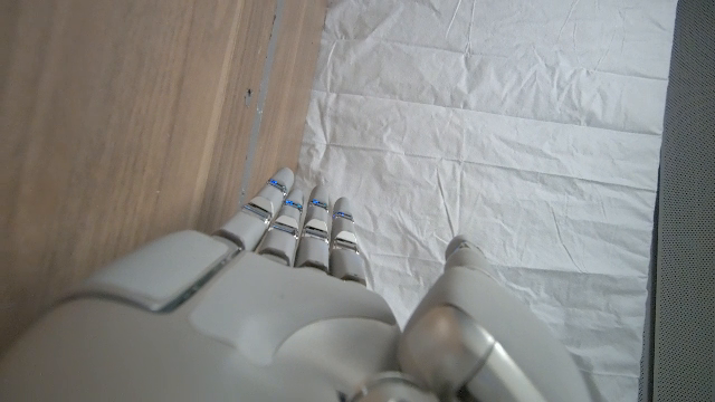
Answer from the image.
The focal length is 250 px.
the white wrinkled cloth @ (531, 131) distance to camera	56 cm
